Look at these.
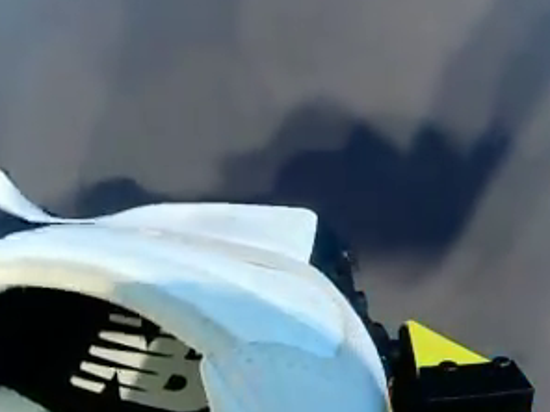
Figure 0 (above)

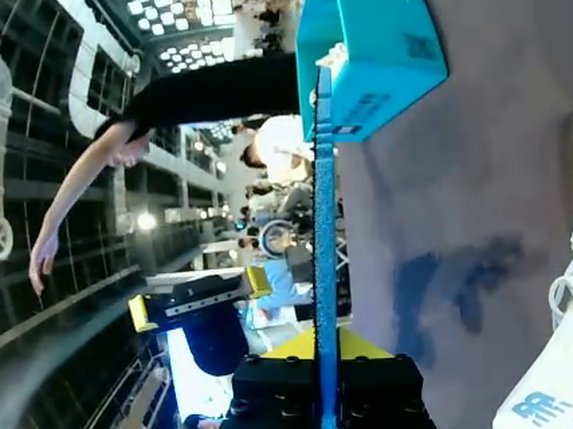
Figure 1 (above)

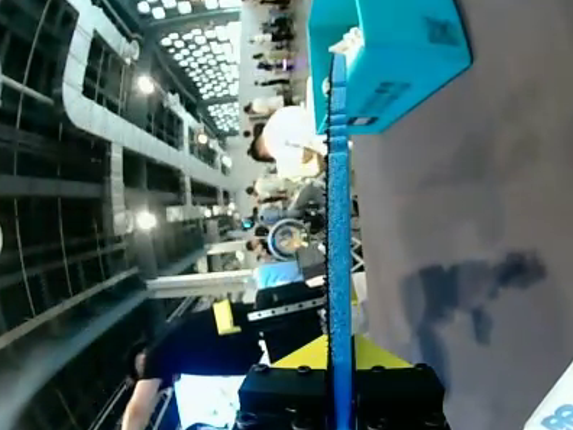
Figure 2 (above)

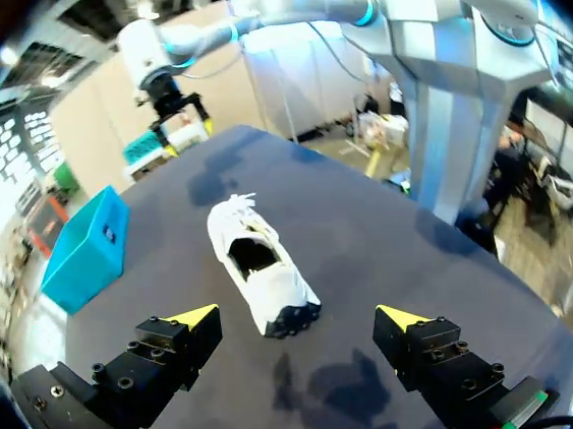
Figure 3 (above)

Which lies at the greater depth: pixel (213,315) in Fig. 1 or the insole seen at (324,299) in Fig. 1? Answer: Pixel (213,315) in Fig. 1 is the more distant one.
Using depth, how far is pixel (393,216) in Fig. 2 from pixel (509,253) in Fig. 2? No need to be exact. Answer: My estimate is 14 inches.
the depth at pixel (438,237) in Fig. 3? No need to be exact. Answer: 12 inches.
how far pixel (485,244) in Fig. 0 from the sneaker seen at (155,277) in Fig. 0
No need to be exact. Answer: Roughly 13 inches in a straight line.
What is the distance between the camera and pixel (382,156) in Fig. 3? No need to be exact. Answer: About 78 inches.
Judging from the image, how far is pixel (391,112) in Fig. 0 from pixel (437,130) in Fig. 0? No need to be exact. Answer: It's about 2 inches.
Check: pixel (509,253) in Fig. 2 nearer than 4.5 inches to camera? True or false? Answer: False
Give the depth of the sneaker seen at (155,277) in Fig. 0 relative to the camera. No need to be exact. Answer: It's about 3 inches away.
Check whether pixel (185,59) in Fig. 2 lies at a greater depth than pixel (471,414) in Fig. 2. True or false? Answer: True
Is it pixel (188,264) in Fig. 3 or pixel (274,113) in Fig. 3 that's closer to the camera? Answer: Pixel (188,264) in Fig. 3 sits closer.
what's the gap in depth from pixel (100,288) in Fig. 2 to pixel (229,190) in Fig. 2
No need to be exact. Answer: Just about 93 inches.
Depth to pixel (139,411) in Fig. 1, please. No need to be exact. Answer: Close to 203 inches.
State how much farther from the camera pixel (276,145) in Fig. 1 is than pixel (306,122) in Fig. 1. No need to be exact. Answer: Roughly 63 inches farther from the camera.
